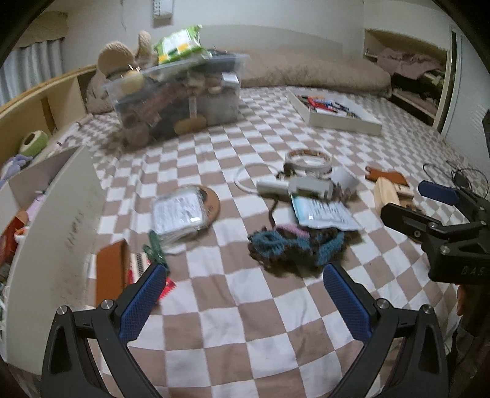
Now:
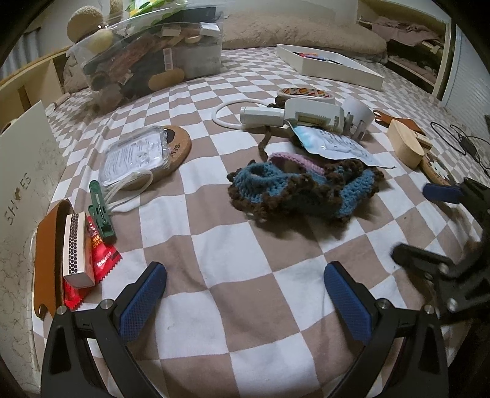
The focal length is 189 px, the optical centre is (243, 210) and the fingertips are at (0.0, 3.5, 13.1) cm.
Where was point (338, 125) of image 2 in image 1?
[327, 196]
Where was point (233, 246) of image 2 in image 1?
[251, 281]
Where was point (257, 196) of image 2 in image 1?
[266, 252]
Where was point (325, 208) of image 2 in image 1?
[307, 261]
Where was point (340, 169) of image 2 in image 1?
[319, 236]
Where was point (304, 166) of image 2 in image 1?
[296, 234]
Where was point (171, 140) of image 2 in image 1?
[205, 201]
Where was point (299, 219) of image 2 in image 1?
[292, 266]
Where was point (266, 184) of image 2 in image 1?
[272, 246]
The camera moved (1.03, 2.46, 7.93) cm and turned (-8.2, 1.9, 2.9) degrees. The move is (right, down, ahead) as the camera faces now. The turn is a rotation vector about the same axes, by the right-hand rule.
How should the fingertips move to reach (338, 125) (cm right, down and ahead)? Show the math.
Same point in image 1: (327, 196)
Lens distortion: too large to triangulate
Depth by eye ~ 14.9 cm
Right of the camera ~ 9.0 cm
Down from the camera ~ -8.1 cm
Offset = (right, down, depth) - fingertips = (9.0, -8.1, 14.9) - (0.0, 3.5, 13.1) = (9.0, -11.6, 1.8) cm
Would closing now pinch that exact spot? no
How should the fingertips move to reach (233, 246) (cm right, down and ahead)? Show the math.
Same point in image 1: (251, 281)
Lens distortion: small
With the camera's turn undone = (251, 281) rotated by (8.2, -1.9, -2.9) degrees = (247, 251)
Parallax in x = 247 - 233 = 14 px
Pixels from centre = 247 - 243 = 4 px
Depth = (focal length * move right - pixels from centre * move ahead) / parallax = (189 * 1.03 - 4 * 7.93) / 14 = (194.67 - 31.72) / 14 = 162.95 / 14 = 11.6 cm
Right of the camera = (x - centre x) * depth / focal length = (233 - 243) * 11.6 / 189 = -0.6 cm
Down from the camera = (y - centre y) * depth / focal length = (246 - 210) * 11.6 / 189 = 2.2 cm
Offset = (right, down, depth) - fingertips = (-0.6, 2.2, 11.6) - (0.0, 3.5, 13.1) = (-0.6, -1.3, -1.5) cm
Would closing now pinch that exact spot? maybe
